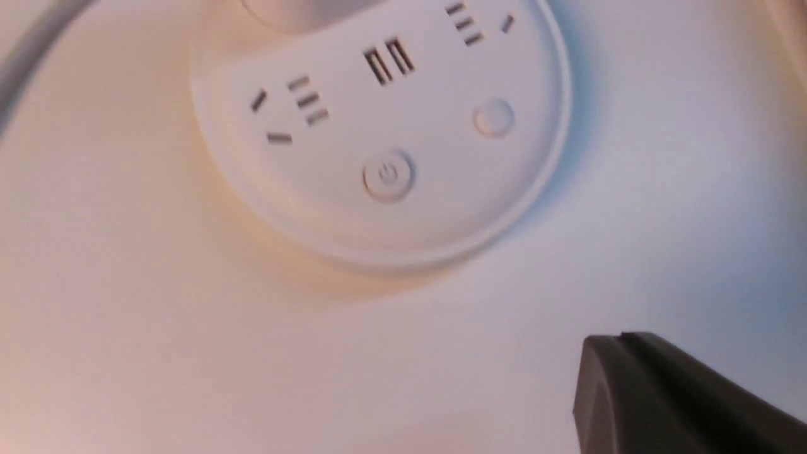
Please say whether the plain button seen at (x=494, y=117) is narrow enough for gripper fingers that open to 31 millimetres. Write 1 for yes and 0 for no. -> 1
In the wrist camera's frame, what's the left/right, up/down and forward/back translation from the power button seen at (x=388, y=169) to the plain button seen at (x=494, y=117)? (in mm) Use signs: + is right and down and forward. -> (36, -19, 8)
Given a maximum jaw aperture of 35 millimetres, is the power button seen at (x=388, y=169) too wide to be grasped between the jaws? Write 1 for yes and 0 for no. -> 0
